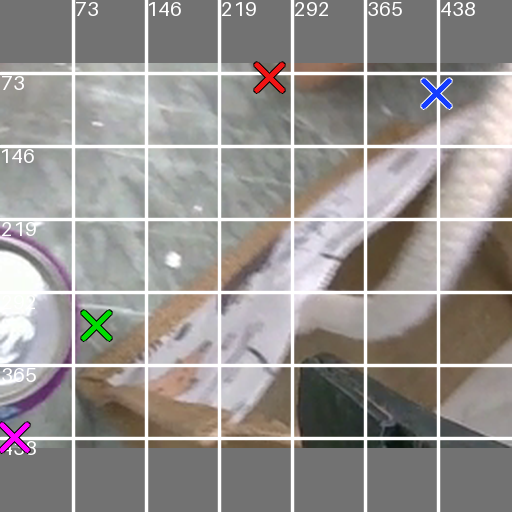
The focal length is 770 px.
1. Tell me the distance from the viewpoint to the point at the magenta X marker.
335 millimeters
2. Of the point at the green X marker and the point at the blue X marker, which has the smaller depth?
the point at the green X marker
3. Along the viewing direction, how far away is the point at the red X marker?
408 millimeters
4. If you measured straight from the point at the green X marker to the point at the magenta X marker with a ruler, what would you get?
64 millimeters
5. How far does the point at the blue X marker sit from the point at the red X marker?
97 millimeters
